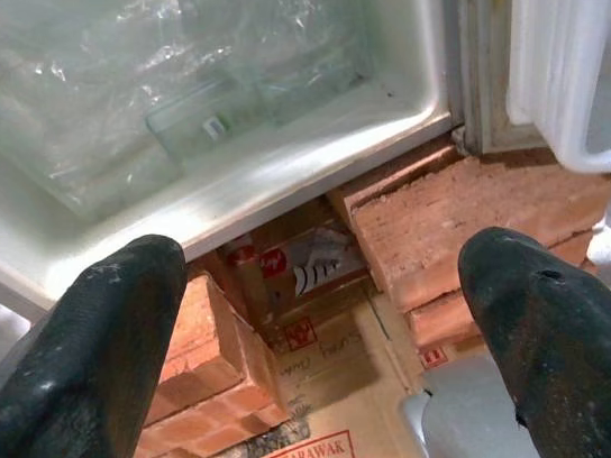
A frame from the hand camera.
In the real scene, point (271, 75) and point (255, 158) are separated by 7.9 centimeters, point to point.
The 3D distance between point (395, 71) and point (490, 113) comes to 11.1 centimeters.
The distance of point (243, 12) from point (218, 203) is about 16.3 centimeters.
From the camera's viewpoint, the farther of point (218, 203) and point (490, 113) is point (218, 203).
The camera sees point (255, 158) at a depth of 43.3 centimeters.
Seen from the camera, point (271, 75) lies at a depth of 42.8 centimeters.
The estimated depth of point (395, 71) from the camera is 42.8 centimeters.
